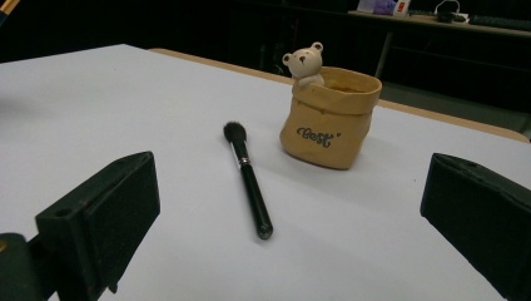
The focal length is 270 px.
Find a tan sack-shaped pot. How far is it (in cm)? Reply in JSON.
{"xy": [328, 117], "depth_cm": 23.1}
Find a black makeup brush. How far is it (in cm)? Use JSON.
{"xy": [247, 181], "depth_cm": 22.1}
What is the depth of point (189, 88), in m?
0.426
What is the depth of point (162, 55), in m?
0.578
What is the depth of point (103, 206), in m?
0.061
